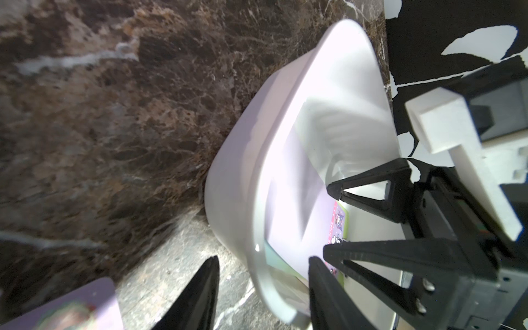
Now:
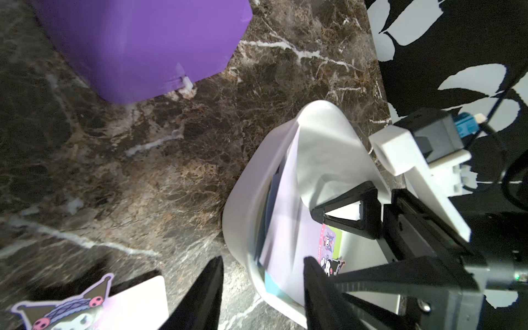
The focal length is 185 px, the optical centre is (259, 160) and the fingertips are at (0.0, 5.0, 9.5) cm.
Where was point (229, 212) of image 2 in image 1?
[215, 183]
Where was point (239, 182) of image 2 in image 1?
[229, 138]
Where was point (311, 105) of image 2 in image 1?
[340, 27]
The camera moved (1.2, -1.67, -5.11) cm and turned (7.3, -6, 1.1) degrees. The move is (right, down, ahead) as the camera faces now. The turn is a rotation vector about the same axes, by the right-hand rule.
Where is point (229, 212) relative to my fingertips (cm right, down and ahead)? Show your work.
In image 1: (215, 183)
Lens distortion: small
Corrected for the turn = (215, 183) rotated by (-7.3, 6, -1.1) degrees = (235, 207)
Disparity in x = 235 − 229 = 6 px, too small to triangulate
Depth ≈ 15.3 cm
Right of the camera ≈ -2.5 cm
Down from the camera ≈ 4.1 cm
From the fingertips = (right, down, depth) − fingertips = (-2.5, 4.1, 15.3) − (0.0, 5.0, 9.5) = (-2.5, -0.9, 5.8) cm
Between the fingers? no
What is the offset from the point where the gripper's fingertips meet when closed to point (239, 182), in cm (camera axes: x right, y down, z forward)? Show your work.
In image 1: (229, 138)
Lens distortion: small, but non-square pixels can throw off triangulation
Depth ≈ 16.9 cm
Right of the camera = (x − centre x) × depth ÷ focal length = (239 − 259) × 16.9 ÷ 185 = -1.8 cm
Down from the camera = (y − centre y) × depth ÷ focal length = (182 − 160) × 16.9 ÷ 185 = 2.0 cm
From the fingertips = (right, down, depth) − fingertips = (-1.8, 2.0, 16.9) − (0.0, 5.0, 9.5) = (-1.8, -3.0, 7.4) cm
Between the fingers? no
